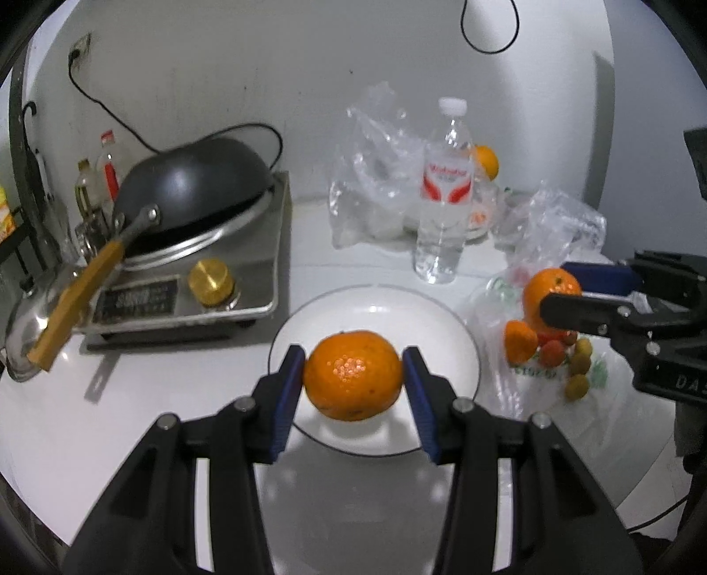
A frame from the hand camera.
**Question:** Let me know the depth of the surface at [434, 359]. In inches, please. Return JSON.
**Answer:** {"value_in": 9.5}

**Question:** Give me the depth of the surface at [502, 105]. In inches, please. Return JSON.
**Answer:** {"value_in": 19.8}

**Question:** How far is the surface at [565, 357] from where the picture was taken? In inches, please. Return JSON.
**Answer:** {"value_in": 8.9}

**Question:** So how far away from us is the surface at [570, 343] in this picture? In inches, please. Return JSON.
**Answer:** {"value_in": 8.9}

